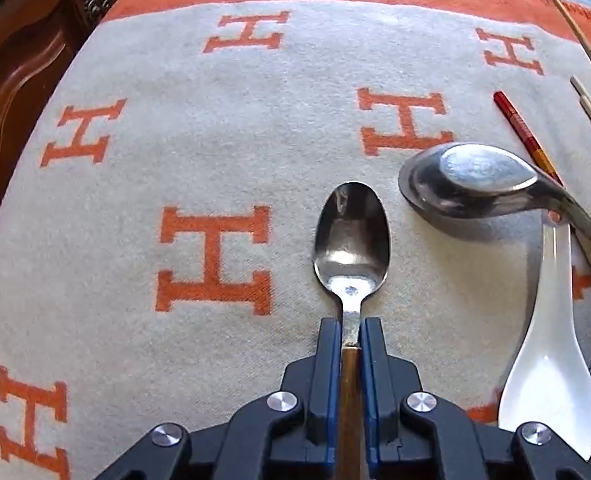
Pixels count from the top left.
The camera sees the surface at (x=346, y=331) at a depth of 12.6 cm.
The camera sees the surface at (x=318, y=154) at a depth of 16.0 cm.
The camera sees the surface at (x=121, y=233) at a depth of 14.8 cm.
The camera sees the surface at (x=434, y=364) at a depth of 12.1 cm.
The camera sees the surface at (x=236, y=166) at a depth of 15.9 cm.
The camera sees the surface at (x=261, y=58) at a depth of 19.0 cm.
